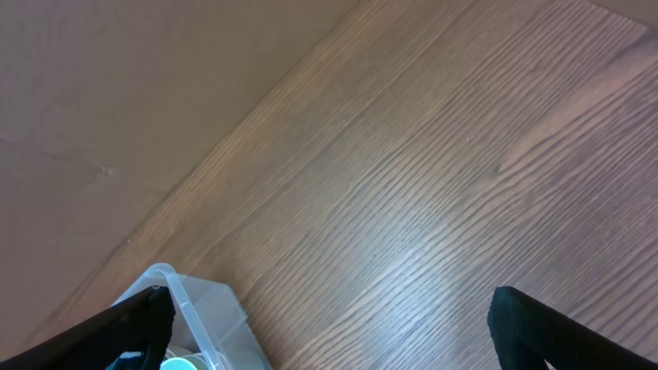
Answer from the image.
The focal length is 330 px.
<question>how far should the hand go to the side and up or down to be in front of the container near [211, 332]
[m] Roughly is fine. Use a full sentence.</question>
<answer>The gripper is lined up with the container once it moves 0.13 metres to the left and 0.24 metres down.</answer>
